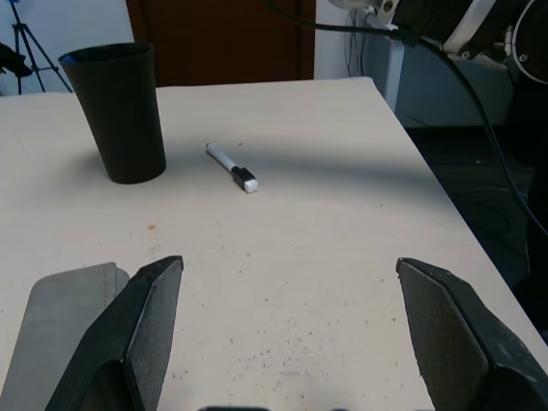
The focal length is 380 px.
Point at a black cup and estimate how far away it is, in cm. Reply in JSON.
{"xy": [112, 76], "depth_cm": 30.5}
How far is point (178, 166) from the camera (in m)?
0.40
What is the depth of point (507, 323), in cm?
20.6
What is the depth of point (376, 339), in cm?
20.7
